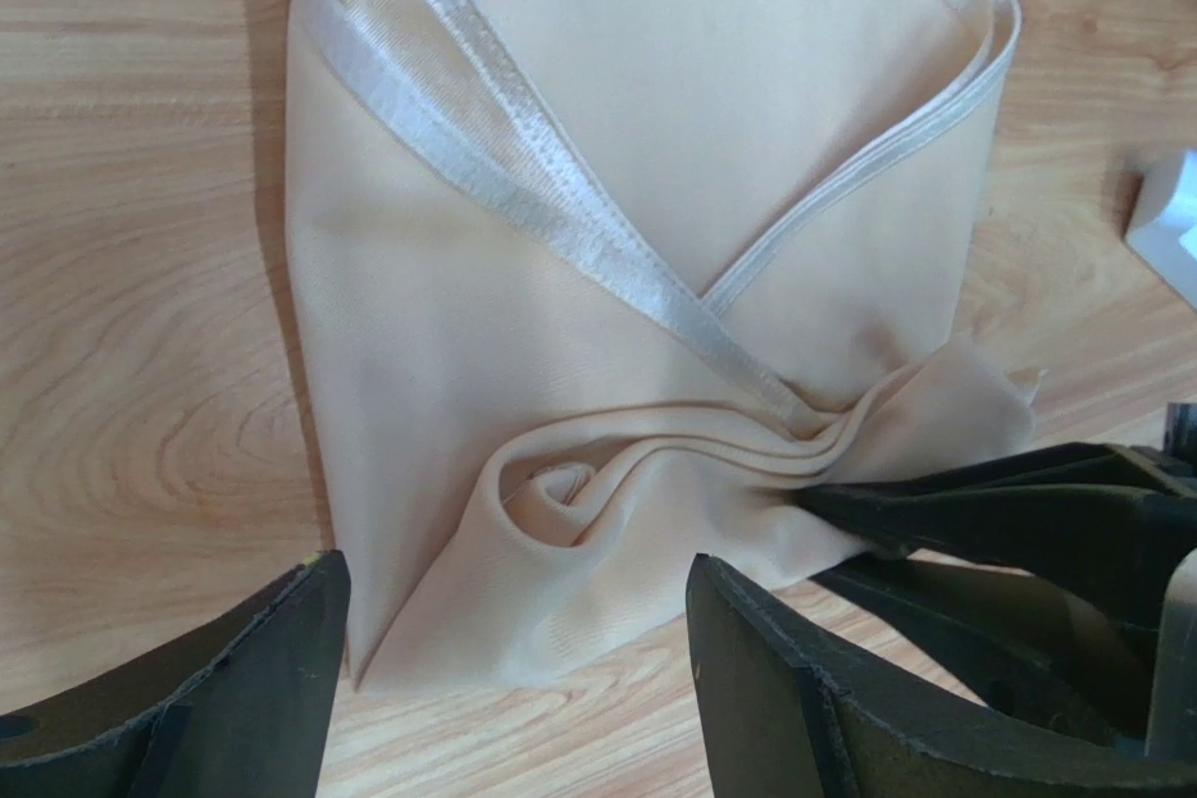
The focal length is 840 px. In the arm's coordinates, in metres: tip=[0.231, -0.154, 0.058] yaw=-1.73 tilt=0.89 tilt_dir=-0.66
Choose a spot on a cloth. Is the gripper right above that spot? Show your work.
Cloth: pixel (631, 196)
Spot straight below the gripper: (408, 526)
Offset right in the image ≈ 0.061 m
Offset up in the image ≈ 0.080 m
Image right, in the arm's axes = (cos(yaw), sin(yaw)) = (cos(-1.73), sin(-1.73)) = (-0.159, -0.987)
Image up, in the arm's axes = (-sin(yaw), cos(yaw)) = (0.987, -0.159)
Move = offset right * image right + offset up * image up = 0.061 * (-0.159, -0.987) + 0.080 * (0.987, -0.159) = (0.069, -0.073) m
New position = tip + move = (0.231, -0.154) + (0.069, -0.073) = (0.300, -0.227) m
Distance to move = sqrt(0.069^2 + (-0.073)^2) = 0.100 m
Lined up (within 0.02 m)? 0.100 >= 0.02, so no
